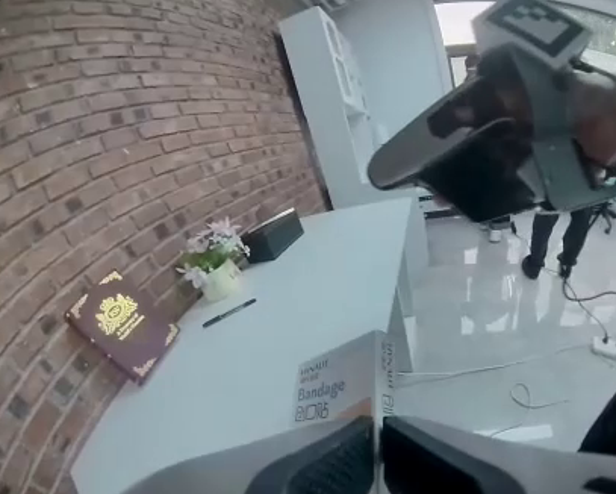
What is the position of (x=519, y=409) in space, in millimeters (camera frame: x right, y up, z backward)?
(788, -605, -468)

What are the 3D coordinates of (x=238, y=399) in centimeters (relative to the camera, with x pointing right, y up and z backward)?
(-11.1, -20.7, -28.4)

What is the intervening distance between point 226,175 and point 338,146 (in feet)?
2.54

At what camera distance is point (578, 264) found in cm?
91.2

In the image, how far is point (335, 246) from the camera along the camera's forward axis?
655 millimetres

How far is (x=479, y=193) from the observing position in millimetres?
145

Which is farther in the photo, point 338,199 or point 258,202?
point 338,199

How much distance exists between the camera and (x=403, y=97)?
79.14 inches

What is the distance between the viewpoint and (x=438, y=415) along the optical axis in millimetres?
631

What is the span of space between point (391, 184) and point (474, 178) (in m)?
0.06

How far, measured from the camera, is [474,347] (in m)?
0.82

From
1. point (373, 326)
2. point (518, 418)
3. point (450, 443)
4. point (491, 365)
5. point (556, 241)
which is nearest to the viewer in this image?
point (450, 443)

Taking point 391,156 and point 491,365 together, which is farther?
point 491,365

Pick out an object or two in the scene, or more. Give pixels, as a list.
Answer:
- small white-and-blue bandage box (336,384)

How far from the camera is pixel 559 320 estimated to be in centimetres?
68.2

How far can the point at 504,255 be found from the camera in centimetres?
135.4

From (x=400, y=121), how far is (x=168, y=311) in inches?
96.04

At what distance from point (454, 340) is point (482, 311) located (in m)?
0.28
